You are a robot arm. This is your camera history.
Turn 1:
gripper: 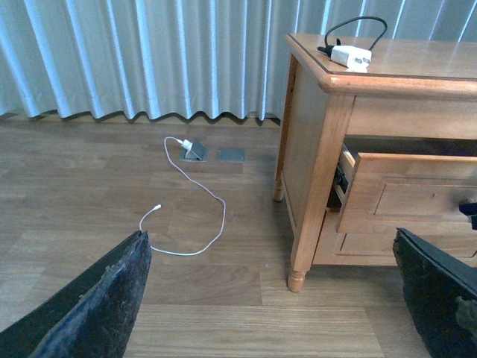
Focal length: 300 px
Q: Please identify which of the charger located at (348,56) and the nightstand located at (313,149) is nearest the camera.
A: The charger is nearer the lens.
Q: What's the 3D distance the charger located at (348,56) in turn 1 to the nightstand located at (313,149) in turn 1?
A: Around 15.4 centimetres.
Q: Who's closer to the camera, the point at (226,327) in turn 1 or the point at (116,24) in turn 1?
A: the point at (226,327) in turn 1
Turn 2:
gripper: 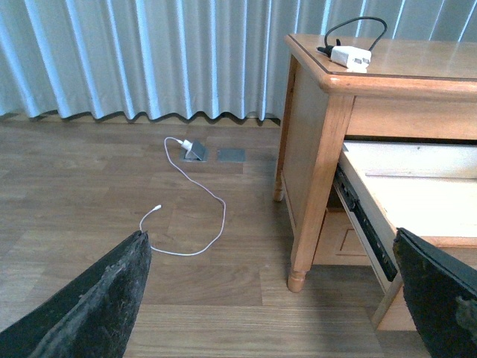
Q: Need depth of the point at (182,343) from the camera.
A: Its depth is about 60.0 centimetres.
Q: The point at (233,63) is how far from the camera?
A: Roughly 141.4 centimetres.
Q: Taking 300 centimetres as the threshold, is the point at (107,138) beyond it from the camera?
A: no
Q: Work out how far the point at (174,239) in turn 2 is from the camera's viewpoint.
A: 85.5 centimetres or so.
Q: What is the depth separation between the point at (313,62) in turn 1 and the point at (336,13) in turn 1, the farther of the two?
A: Something like 81.5 centimetres.
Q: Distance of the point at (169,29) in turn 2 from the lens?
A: Its depth is about 131.6 centimetres.
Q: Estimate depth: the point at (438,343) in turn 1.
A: It's about 7.9 centimetres away.
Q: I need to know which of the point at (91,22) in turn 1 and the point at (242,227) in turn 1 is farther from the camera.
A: That would be the point at (91,22) in turn 1.
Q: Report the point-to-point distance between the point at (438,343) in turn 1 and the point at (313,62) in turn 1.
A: Best guess: 45.5 centimetres.
